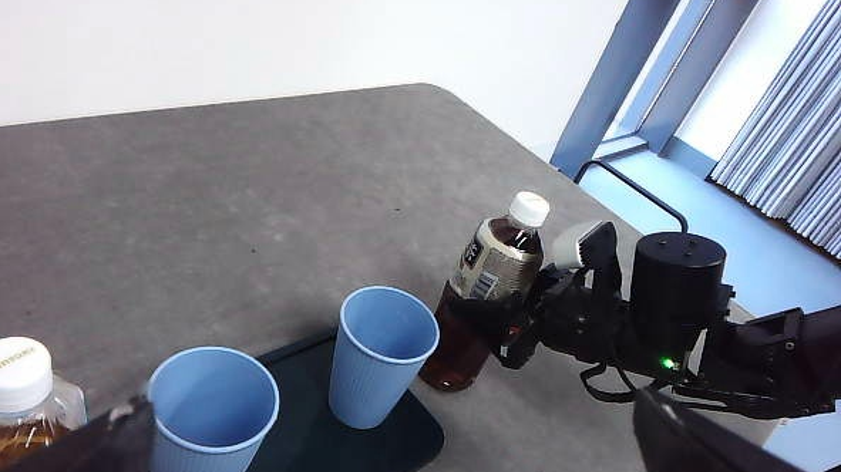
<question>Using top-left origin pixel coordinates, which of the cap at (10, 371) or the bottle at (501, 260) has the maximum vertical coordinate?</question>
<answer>The cap.</answer>
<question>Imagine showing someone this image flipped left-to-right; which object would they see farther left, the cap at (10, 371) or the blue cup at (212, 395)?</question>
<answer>The blue cup.</answer>
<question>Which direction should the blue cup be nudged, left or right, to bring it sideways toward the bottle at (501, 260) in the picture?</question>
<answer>Right.</answer>
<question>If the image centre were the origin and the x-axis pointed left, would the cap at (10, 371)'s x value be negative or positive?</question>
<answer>Positive.</answer>
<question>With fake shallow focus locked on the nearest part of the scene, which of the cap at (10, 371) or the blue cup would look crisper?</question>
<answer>The cap.</answer>
